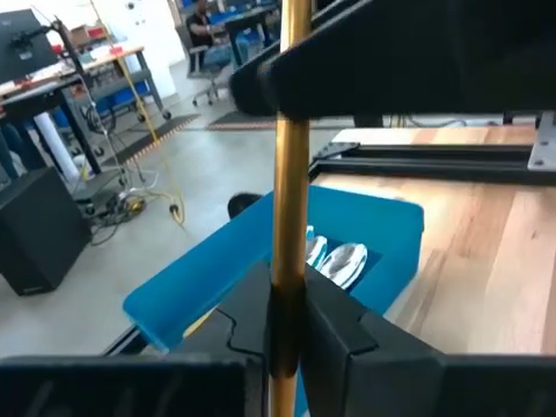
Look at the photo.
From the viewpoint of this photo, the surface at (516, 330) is thirty-one centimetres away.
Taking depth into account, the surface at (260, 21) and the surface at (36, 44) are two hundred thirty-one centimetres apart.
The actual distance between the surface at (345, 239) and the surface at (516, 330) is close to eighteen centimetres.
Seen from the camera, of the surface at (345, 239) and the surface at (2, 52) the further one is the surface at (2, 52).
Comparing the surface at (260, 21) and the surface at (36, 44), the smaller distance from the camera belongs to the surface at (36, 44).
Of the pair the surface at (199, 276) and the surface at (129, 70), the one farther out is the surface at (129, 70).
